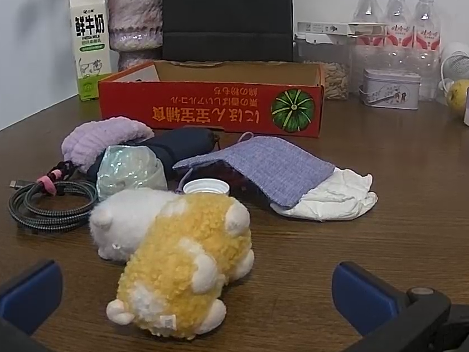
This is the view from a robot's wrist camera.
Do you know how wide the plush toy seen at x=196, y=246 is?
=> About 5.2 centimeters.
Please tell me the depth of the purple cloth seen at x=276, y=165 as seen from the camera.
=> 37.6 centimeters.
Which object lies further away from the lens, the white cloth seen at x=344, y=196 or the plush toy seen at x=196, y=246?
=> I'd go with the white cloth.
